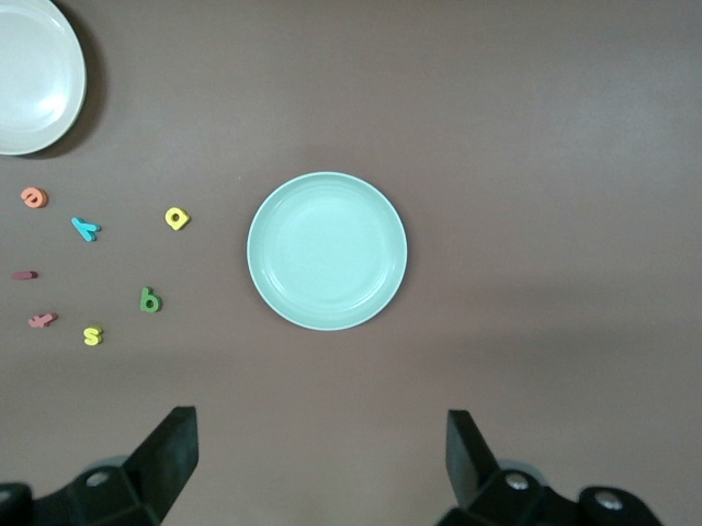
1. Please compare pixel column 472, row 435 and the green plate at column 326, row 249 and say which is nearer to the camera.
pixel column 472, row 435
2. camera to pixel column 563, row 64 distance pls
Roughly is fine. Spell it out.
twenty inches
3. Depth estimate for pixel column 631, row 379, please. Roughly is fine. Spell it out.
twenty-three inches
